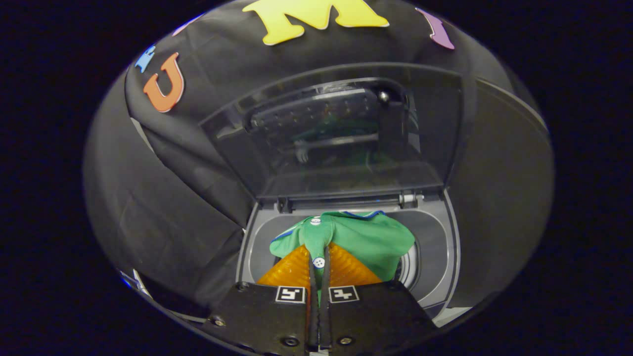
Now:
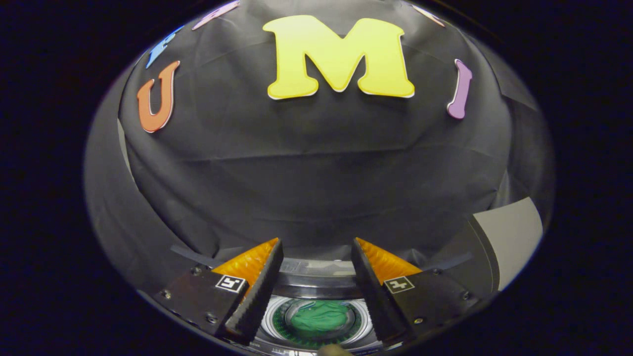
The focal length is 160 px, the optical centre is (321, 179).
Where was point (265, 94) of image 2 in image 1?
[262, 43]
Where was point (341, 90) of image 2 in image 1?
[324, 27]
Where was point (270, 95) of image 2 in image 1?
[266, 43]
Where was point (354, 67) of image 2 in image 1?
[328, 12]
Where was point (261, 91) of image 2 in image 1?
[258, 43]
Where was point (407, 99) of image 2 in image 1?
[386, 28]
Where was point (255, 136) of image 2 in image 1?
[263, 76]
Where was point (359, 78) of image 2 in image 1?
[335, 18]
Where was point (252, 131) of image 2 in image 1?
[259, 73]
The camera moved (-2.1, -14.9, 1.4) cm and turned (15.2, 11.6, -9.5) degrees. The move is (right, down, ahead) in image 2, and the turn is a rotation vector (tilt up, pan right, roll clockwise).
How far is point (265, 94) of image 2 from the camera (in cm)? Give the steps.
Same point in image 1: (262, 43)
Lens distortion: too large to triangulate
Estimated depth ≈ 31.1 cm
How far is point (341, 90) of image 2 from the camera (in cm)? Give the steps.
Same point in image 1: (324, 27)
Lens distortion: too large to triangulate
Estimated depth ≈ 31.1 cm
